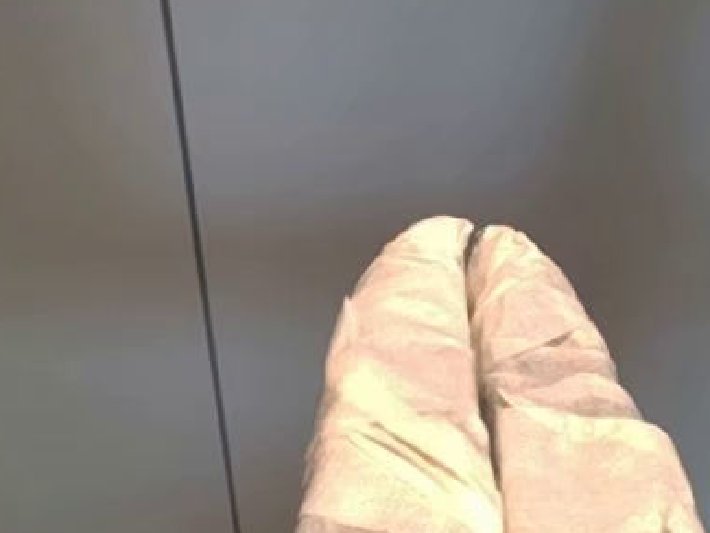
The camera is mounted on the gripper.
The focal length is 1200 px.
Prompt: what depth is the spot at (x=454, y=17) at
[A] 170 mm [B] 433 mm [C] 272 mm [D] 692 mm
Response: D

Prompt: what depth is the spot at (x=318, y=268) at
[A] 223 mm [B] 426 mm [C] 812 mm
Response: C

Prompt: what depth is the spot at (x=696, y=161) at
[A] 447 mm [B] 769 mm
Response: B

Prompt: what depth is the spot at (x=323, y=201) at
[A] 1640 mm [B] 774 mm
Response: B

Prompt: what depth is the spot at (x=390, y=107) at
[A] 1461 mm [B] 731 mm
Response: B

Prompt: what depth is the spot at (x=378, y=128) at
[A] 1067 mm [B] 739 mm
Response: B

